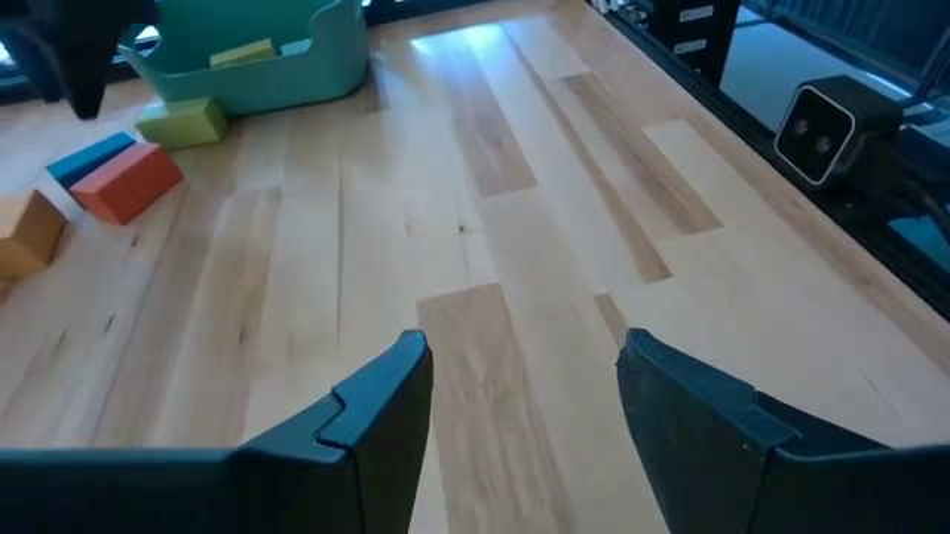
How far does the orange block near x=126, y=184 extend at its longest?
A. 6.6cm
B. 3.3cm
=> A.
